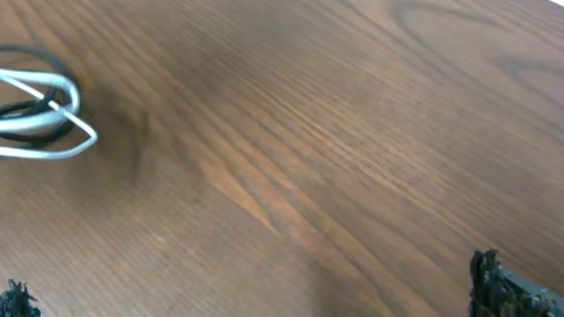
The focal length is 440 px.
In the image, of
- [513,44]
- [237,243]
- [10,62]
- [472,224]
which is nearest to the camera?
[237,243]

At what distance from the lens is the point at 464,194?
1.061ft

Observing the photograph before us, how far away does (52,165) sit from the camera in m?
0.31

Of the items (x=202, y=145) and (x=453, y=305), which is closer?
(x=453, y=305)

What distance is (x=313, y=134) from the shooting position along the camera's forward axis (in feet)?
1.11

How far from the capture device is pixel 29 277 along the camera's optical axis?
266mm

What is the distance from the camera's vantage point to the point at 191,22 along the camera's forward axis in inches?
15.35

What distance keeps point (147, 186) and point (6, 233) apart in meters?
0.10

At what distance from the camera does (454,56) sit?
39.3 cm

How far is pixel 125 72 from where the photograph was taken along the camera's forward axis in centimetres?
35.5

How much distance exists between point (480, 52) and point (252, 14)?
0.20 meters

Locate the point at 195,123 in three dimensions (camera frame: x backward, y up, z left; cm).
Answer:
(-33.5, 2.7, 6.7)

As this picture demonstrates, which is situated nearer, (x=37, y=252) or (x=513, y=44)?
(x=37, y=252)

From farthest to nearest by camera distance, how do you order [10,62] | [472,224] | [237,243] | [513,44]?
[513,44] > [10,62] > [472,224] > [237,243]

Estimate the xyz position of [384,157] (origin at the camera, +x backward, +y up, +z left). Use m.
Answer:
(-0.334, 0.000, -0.075)

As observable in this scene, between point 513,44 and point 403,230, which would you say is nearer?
point 403,230

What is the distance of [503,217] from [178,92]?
0.26 meters

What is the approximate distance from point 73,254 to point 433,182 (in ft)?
0.83

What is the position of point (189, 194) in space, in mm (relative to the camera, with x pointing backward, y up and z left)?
(-305, -25, 66)

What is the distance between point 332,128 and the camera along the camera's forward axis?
1.127 ft

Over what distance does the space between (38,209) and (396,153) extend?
260 millimetres

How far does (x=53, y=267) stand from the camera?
270mm

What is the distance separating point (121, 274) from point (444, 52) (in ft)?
1.04
